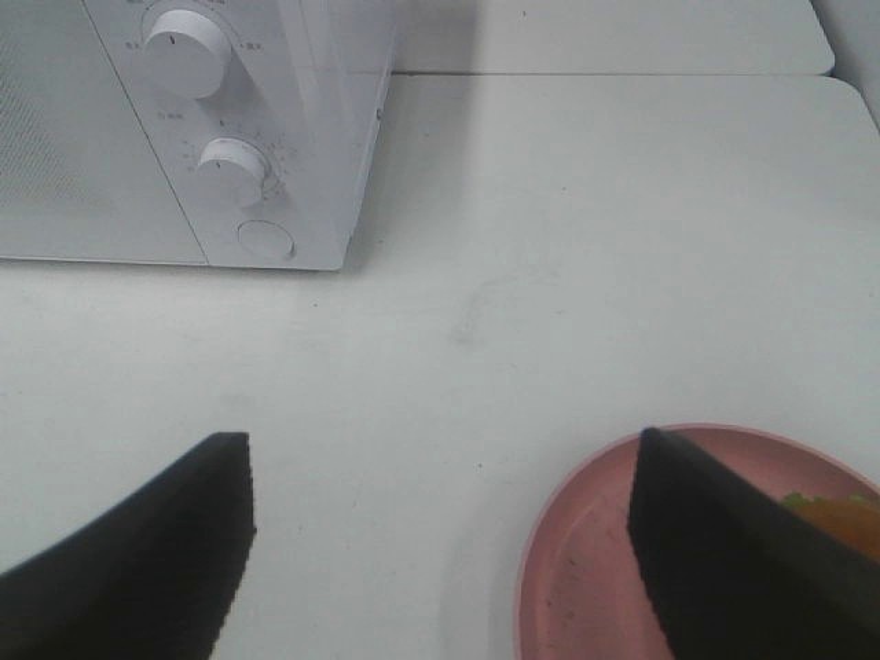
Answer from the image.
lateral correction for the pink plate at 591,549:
right
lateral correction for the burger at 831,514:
right
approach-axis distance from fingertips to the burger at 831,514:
13cm
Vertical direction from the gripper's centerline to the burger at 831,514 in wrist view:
down
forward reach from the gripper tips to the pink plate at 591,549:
19cm
